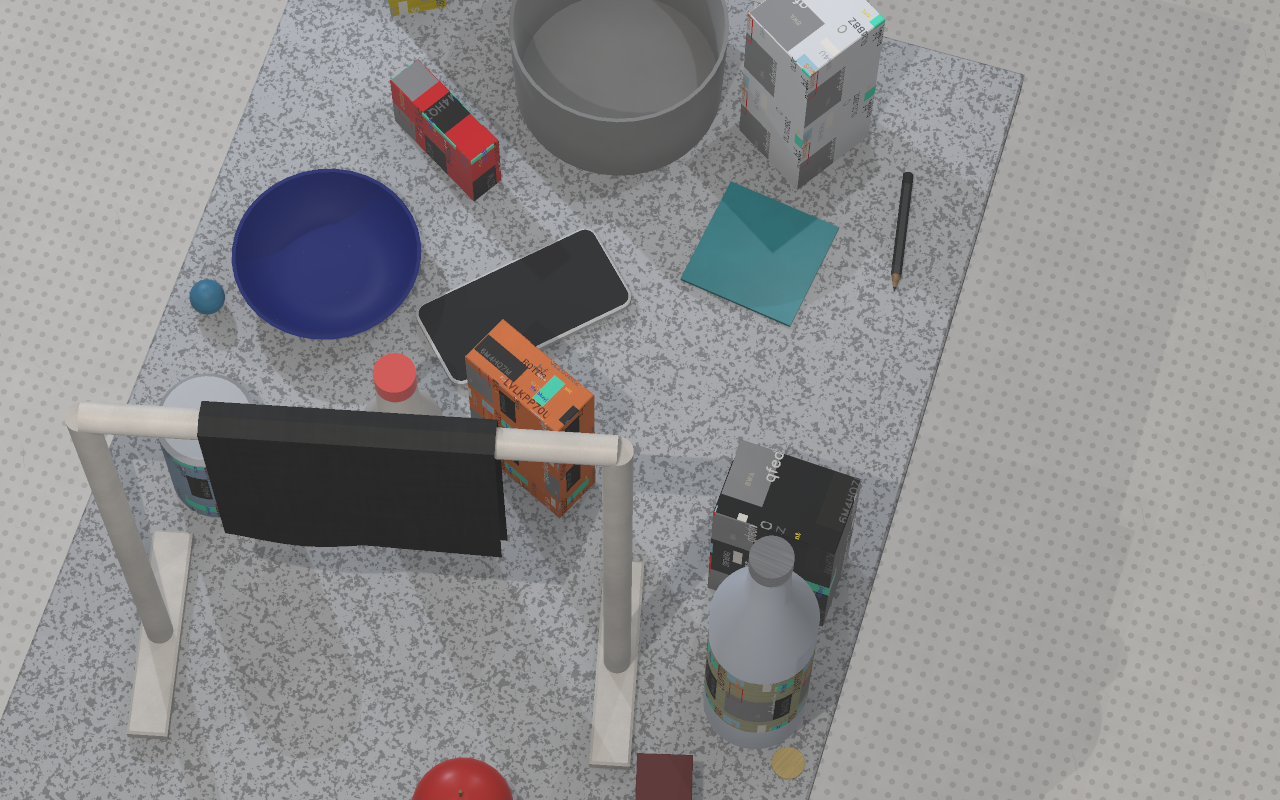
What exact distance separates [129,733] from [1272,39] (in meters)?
1.805

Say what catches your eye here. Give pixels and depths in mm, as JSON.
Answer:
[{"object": "bowl", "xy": [326, 254], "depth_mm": 2655}, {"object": "tile", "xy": [760, 254], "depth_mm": 2658}]

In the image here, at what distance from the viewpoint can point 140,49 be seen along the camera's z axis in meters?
3.778

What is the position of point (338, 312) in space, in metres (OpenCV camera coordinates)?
(-0.233, -0.068, 2.635)

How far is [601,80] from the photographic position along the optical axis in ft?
8.912

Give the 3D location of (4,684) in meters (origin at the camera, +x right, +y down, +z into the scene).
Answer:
(-0.649, 0.291, 3.488)

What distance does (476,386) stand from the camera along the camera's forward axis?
247.6cm

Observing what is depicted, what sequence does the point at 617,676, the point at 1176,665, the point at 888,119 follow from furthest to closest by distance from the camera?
1. the point at 1176,665
2. the point at 888,119
3. the point at 617,676

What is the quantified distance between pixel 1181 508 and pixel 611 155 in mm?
1133

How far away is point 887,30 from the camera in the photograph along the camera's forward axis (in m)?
3.794

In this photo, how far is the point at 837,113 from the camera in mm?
2613

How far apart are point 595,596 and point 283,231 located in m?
0.386

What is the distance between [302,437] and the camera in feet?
6.996

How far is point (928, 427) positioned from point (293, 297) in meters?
1.129

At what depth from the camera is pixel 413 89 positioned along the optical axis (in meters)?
2.639

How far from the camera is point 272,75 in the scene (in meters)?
2.721

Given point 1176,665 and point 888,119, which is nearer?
point 888,119

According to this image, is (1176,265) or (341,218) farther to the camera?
(1176,265)
